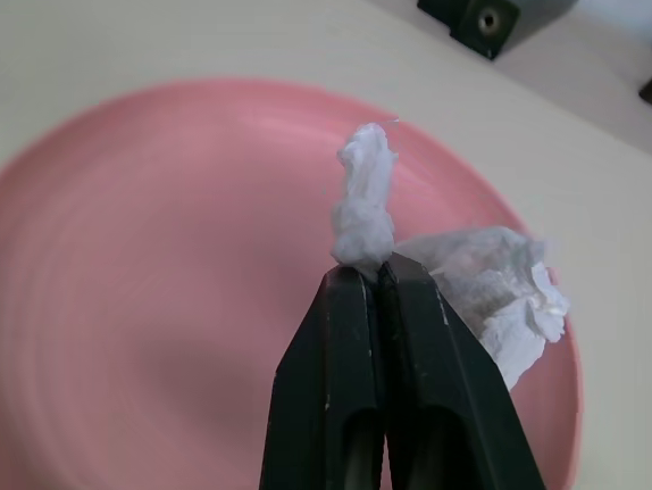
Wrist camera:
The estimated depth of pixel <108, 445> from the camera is 5 in.
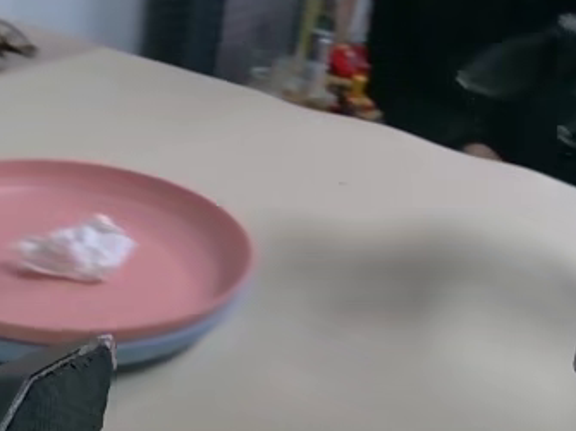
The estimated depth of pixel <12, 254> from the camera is 15 in.
